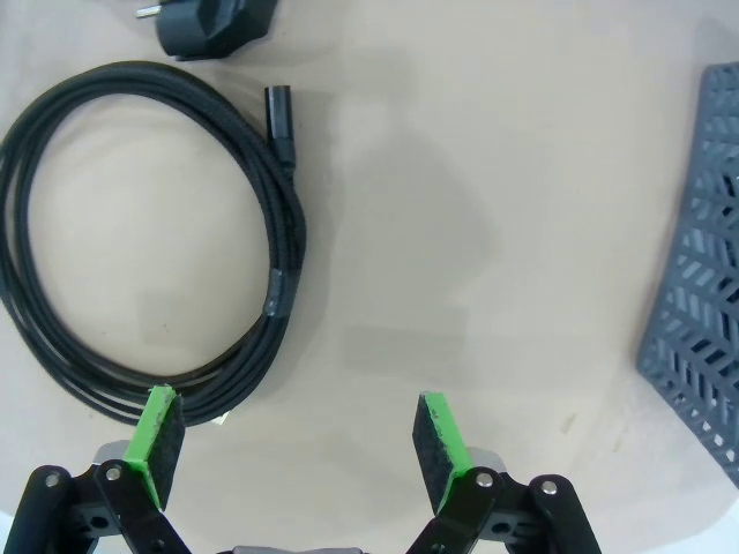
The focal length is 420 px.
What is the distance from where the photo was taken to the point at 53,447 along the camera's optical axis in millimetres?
204

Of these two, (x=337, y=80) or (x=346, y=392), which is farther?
(x=346, y=392)

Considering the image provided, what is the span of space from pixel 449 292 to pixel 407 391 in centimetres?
5.6

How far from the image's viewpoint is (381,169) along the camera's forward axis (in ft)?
0.565

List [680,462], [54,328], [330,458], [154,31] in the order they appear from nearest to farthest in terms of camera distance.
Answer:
1. [154,31]
2. [54,328]
3. [330,458]
4. [680,462]

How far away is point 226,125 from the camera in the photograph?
0.496ft

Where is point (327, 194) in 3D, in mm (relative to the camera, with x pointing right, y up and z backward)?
(-18, 39, -174)

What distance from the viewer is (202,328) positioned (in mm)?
187

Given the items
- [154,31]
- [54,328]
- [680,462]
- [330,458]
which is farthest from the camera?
[680,462]

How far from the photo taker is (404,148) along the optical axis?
0.559 ft

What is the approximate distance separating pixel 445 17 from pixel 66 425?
0.978 ft

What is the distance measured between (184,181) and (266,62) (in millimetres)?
61

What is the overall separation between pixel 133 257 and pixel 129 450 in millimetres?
112

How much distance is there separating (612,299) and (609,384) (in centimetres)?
5.7

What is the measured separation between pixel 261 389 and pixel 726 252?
0.244 meters

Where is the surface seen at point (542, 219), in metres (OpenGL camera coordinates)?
(0.081, 0.032, -0.186)

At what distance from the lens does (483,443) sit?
0.738 ft

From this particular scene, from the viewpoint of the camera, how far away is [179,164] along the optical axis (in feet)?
0.535

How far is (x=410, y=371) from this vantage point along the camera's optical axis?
20.4 cm

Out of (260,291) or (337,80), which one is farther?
(260,291)

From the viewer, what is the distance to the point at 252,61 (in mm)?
153

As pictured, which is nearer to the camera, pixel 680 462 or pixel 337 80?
pixel 337 80

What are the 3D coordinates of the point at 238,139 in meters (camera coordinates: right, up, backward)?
(-0.052, 0.059, -0.153)
